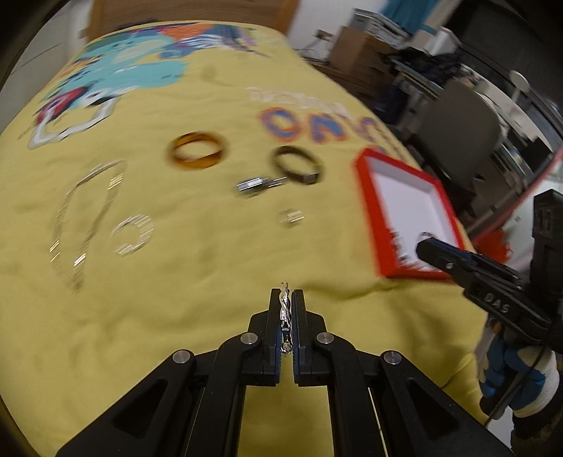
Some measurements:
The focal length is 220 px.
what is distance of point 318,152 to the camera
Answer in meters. 0.329 meters or so.
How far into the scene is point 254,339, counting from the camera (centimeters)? About 7.5 centimeters from the camera.
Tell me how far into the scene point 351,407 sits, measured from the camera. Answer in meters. Estimated at 0.042 meters.
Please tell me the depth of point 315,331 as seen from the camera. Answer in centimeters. Approximately 8.2 centimeters.
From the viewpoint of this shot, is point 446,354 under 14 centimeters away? no
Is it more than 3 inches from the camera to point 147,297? yes
